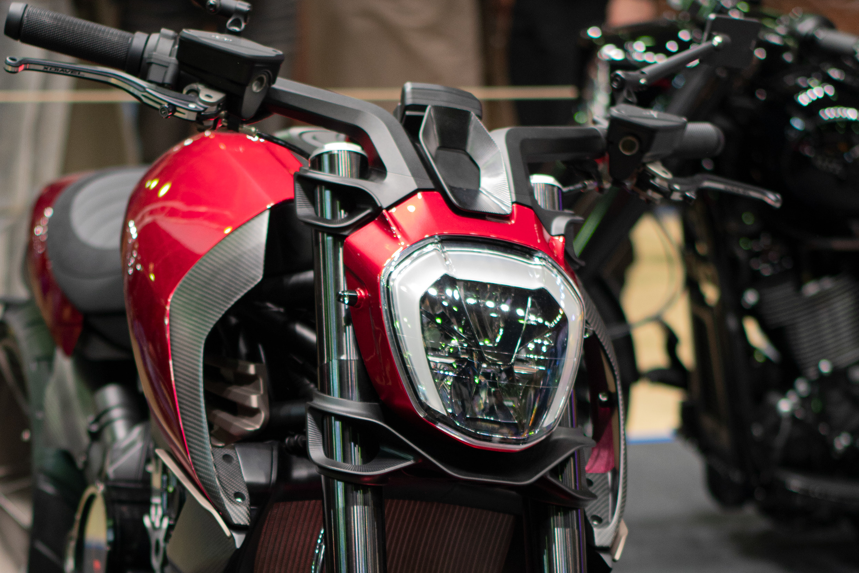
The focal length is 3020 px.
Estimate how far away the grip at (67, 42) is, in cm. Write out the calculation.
Edges: (6, 18), (143, 53)
Real span ≈ 14.8 cm
Span in pixels = √((143 - 6)² + (53 - 18)²) = 141 px
Distance = focal length · real span / span in pixels = 3020 · 14.8 / 141 = 317.0 cm
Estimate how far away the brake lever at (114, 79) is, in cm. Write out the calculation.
Edges: (5, 63), (224, 111)
Real span ≈ 22.6 cm
Span in pixels = √((224 - 5)² + (111 - 63)²) = 224 px
Distance = focal length · real span / span in pixels = 3020 · 22.6 / 224 = 304.7 cm
